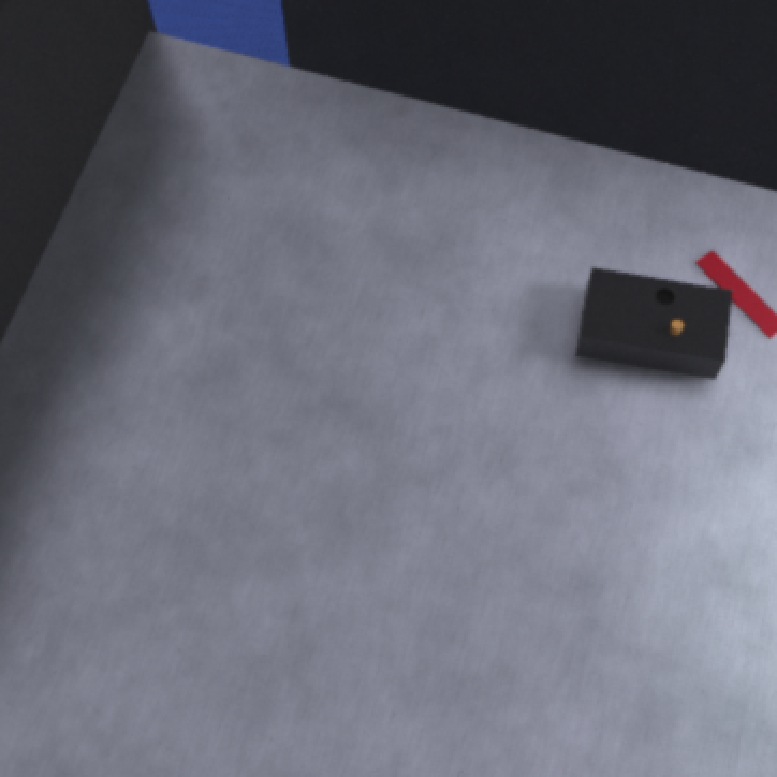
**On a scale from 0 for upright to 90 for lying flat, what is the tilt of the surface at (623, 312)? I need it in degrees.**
About 90°

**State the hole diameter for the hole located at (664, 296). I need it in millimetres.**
About 16 millimetres

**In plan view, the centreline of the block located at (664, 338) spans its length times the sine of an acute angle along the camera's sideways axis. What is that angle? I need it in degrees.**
About 78°

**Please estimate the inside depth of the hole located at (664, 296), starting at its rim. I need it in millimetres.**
About 10 millimetres

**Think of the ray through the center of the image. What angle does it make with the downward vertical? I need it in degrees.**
About 25°

